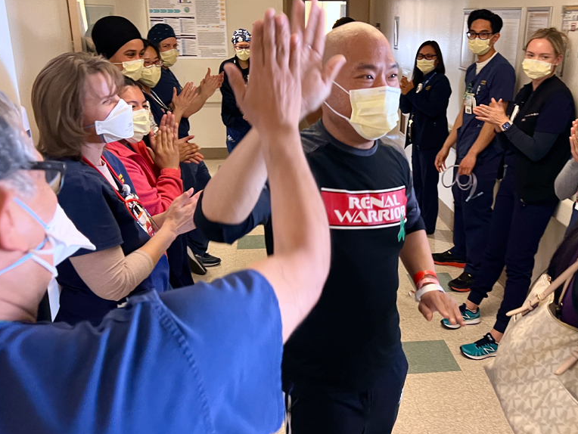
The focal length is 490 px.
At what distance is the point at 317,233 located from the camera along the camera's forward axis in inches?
27.3

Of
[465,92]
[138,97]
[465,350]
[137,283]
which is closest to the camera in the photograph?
[137,283]

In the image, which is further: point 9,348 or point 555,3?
point 555,3

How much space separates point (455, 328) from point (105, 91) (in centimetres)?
238

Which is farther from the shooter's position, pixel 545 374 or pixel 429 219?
pixel 429 219

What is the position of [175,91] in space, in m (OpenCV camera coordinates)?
(-0.89, -0.98, 3.80)

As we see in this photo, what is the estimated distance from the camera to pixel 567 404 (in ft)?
3.74

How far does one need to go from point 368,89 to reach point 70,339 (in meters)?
1.02

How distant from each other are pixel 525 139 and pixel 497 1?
57.1 inches

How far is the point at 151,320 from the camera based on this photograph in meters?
0.55

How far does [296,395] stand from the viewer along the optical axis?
130 centimetres

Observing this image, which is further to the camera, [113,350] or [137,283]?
[137,283]

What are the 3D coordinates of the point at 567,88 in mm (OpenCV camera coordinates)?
(1502, -697, 2579)

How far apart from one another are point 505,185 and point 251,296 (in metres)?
2.65

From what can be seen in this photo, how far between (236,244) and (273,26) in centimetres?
361

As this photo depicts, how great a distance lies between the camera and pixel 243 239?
14.2ft

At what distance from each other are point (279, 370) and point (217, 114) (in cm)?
624

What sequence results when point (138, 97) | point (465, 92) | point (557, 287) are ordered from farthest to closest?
point (465, 92) → point (138, 97) → point (557, 287)

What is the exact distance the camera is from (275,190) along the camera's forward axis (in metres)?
0.71

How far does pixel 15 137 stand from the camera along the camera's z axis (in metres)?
0.56

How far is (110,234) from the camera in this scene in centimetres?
129

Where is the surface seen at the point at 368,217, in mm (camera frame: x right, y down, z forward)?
(204, 1, 1240)

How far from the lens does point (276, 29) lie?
678 millimetres
